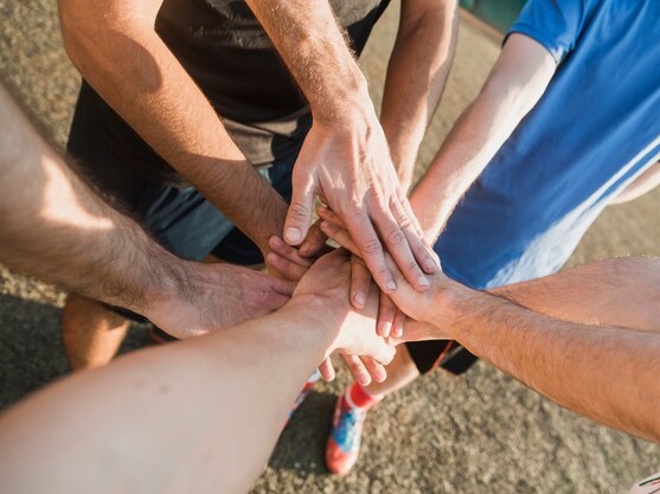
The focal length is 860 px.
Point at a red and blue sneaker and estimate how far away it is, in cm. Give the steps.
Pixel: (347, 429)
Endpoints: (335, 473), (359, 385)
Size in pixels = sqrt((359 - 335)^2 + (473 - 385)^2) = 91 px
True size: about 19.4 cm
Depth = focal length * true size / size in pixels = 860 * 19.4 / 91 = 183.3 cm
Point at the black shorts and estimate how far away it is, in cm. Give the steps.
Pixel: (162, 200)
Endpoints: (68, 141), (262, 257)
Size in pixels = sqrt((262 - 68)^2 + (257 - 141)^2) = 226 px
True size: about 42.0 cm
Depth = focal length * true size / size in pixels = 860 * 42.0 / 226 = 159.8 cm
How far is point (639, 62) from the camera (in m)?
1.586
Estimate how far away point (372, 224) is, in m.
1.454
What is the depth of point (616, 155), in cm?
166.0
